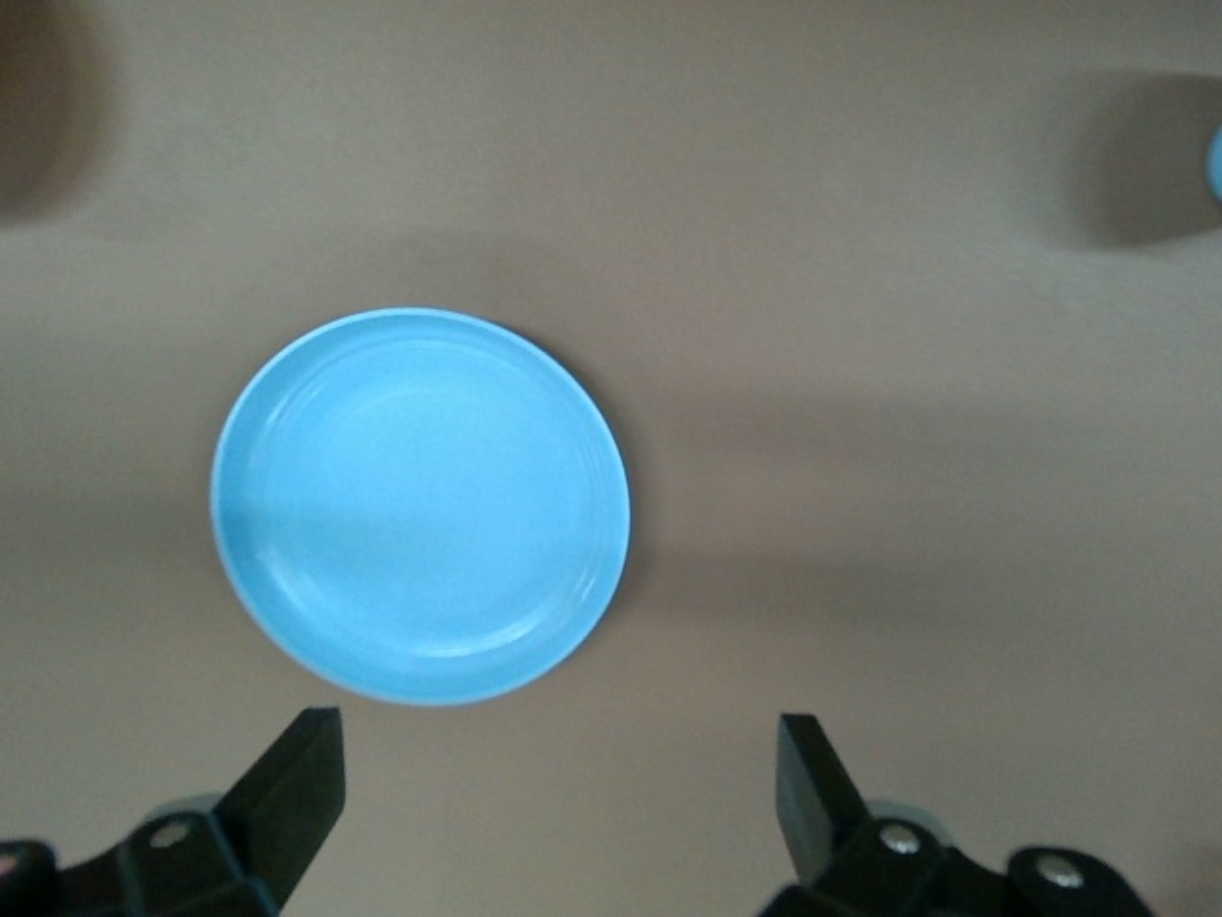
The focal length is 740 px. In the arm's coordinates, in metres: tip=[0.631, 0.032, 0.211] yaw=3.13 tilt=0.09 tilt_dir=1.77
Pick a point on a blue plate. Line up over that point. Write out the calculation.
Blue plate: pixel (422, 486)
Going straight down, the gripper lands at: (581, 496)
Offset right in the picture ~ -0.079 m
Offset up in the picture ~ 0.005 m
Picture right, in the arm's axes = (cos(yaw), sin(yaw)) = (cos(3.13), sin(3.13)) = (-1.000, 0.012)
Picture up, in the arm's axes = (-sin(yaw), cos(yaw)) = (-0.012, -1.000)
Move = offset right * picture right + offset up * picture up = -0.079 * (-1.000, 0.012) + 0.005 * (-0.012, -1.000) = (0.079, -0.006) m
Target = tip + move = (0.631, 0.032) + (0.079, -0.006) = (0.710, 0.026) m
Length of the move = sqrt(0.079**2 + (-0.006)**2) = 0.079 m
Already lined up (within 0.02 m)? 0.079 >= 0.02, so no
